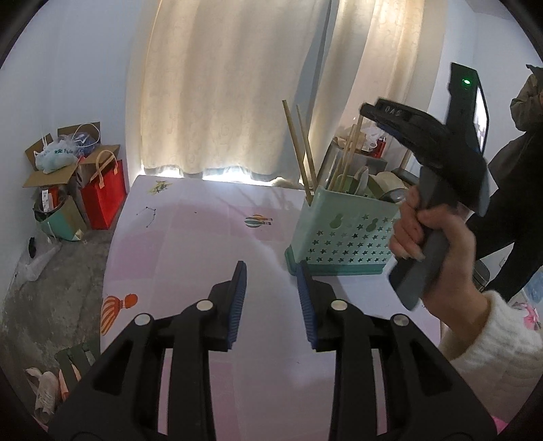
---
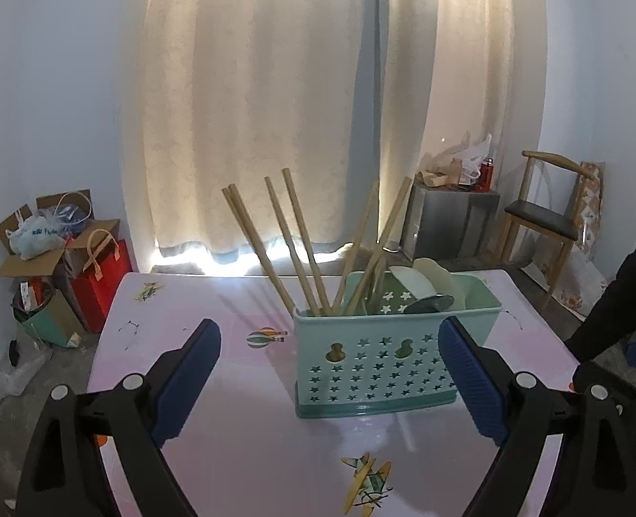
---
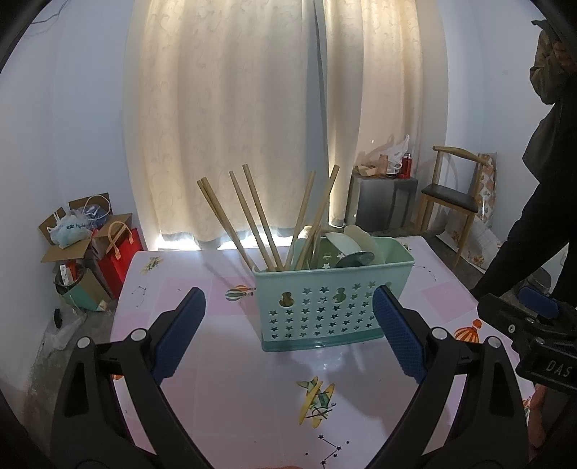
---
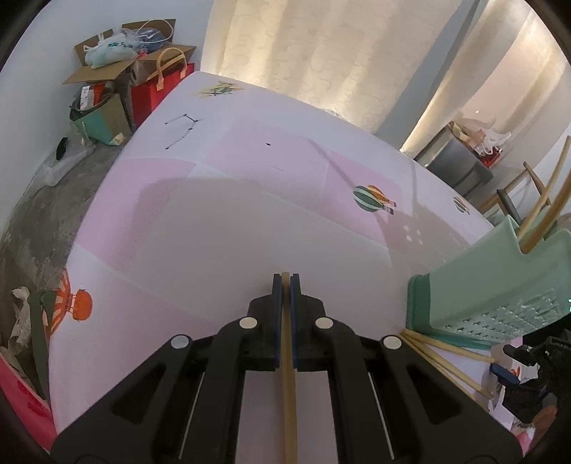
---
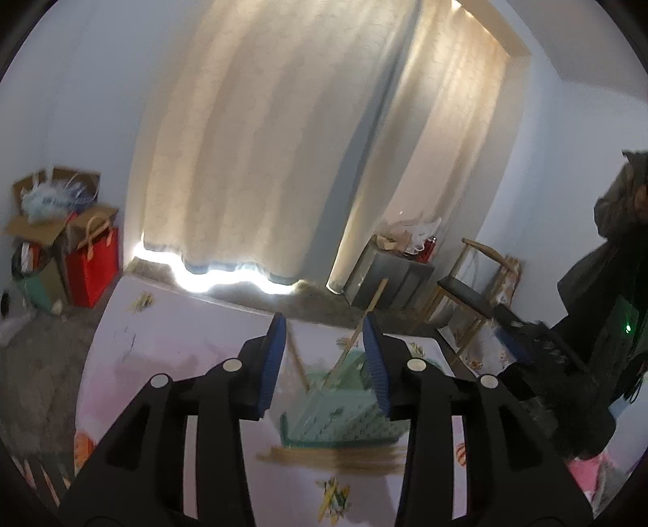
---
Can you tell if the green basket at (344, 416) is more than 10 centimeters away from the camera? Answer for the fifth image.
Yes
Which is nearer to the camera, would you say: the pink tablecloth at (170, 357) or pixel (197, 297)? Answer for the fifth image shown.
The pink tablecloth at (170, 357)
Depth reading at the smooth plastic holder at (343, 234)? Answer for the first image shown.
About 28 centimeters
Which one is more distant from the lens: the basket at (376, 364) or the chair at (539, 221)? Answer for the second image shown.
The chair
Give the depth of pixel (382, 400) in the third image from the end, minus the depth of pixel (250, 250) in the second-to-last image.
6 centimeters
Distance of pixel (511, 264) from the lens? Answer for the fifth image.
About 163 centimeters
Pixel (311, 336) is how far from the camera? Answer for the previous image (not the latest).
About 7 centimeters
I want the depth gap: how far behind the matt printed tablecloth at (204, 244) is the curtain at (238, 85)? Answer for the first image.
About 78 centimeters
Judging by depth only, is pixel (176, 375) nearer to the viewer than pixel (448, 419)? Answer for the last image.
No
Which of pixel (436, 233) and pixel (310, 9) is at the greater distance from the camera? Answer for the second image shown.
Pixel (436, 233)
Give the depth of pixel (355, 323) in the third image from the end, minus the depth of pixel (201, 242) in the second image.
-118 centimeters
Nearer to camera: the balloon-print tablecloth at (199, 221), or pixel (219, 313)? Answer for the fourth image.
Pixel (219, 313)
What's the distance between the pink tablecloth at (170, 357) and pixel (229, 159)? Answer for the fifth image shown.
About 108 centimeters
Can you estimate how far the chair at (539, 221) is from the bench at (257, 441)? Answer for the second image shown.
About 153 centimeters
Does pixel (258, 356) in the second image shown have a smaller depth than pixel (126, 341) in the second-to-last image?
No
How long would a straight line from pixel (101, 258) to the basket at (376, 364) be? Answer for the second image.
About 121 centimeters
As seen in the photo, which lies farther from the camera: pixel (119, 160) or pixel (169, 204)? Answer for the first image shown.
Pixel (119, 160)
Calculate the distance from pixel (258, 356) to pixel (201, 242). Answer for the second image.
About 122 centimeters
